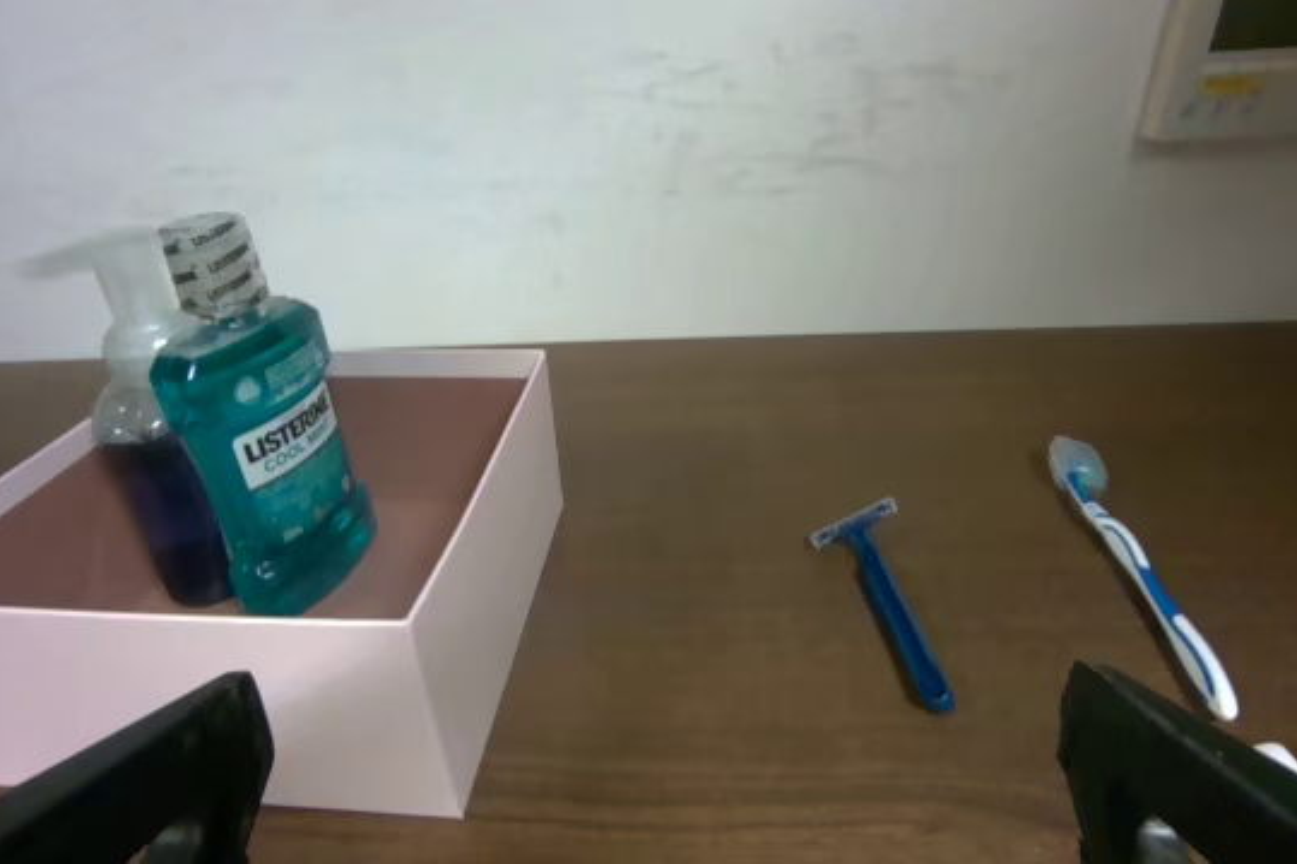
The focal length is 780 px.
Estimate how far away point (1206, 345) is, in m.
0.579
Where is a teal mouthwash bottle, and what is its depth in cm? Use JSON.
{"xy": [241, 386], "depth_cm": 30.2}
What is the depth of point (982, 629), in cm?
33.5
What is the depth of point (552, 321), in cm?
62.9
